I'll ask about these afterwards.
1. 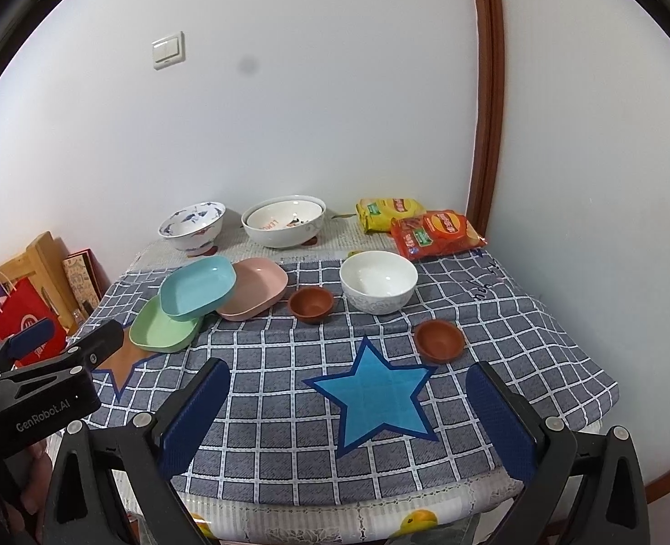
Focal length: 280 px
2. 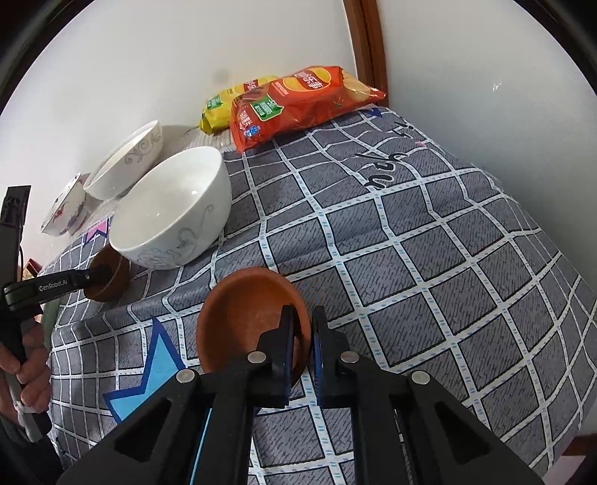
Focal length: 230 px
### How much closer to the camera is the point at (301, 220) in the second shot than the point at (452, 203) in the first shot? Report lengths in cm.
60.3 cm

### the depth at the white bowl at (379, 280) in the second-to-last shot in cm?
47.0 cm

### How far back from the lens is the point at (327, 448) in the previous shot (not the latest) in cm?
26.7 cm

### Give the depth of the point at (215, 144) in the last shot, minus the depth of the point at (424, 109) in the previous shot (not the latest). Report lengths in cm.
-29.0 cm

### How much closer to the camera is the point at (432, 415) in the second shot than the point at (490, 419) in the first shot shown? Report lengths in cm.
3.3 cm

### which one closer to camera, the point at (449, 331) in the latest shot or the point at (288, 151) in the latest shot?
The point at (449, 331) in the latest shot

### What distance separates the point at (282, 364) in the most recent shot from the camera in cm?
7.5 cm

